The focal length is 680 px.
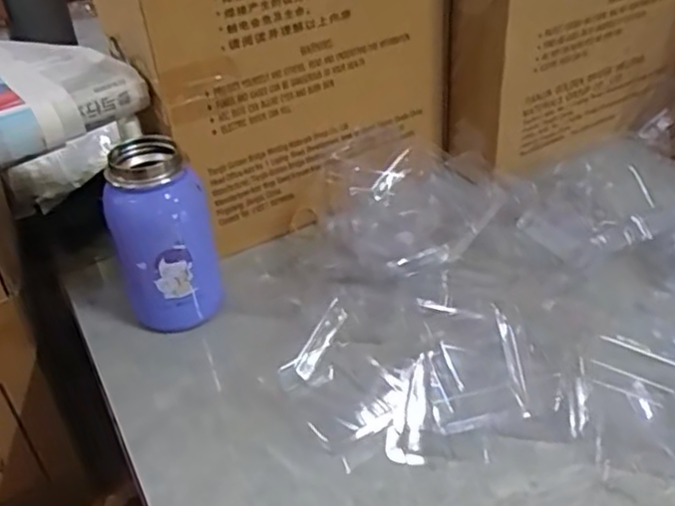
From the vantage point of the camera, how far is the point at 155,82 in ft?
1.731

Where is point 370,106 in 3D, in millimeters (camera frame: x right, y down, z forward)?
(31, -138, 638)

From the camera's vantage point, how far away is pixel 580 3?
627 millimetres

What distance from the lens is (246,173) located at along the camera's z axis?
0.599 meters

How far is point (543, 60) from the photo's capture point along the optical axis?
63.3cm

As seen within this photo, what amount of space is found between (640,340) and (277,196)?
32.8cm

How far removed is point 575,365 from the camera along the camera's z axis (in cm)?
48.8

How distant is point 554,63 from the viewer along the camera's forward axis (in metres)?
0.645

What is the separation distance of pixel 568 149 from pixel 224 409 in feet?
1.512

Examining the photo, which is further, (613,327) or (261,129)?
(261,129)

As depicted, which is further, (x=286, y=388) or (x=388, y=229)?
(x=388, y=229)

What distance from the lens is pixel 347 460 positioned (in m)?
0.435

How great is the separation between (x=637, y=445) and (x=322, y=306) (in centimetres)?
24.2

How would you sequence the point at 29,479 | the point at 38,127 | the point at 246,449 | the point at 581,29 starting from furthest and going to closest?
the point at 29,479, the point at 581,29, the point at 38,127, the point at 246,449

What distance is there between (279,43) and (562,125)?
31.6cm

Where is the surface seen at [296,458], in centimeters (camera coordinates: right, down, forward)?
(-2.6, 13.3, 43.9)

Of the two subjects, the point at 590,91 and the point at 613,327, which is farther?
the point at 590,91

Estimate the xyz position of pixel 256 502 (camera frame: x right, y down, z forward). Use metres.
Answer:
(-0.049, 0.151, 0.410)

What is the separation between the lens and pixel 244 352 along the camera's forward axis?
1.699ft

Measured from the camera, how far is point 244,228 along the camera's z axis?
62.4cm

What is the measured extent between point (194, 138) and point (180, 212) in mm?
85

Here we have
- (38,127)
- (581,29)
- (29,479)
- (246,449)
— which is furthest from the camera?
(29,479)

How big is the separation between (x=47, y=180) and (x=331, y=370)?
0.415 meters
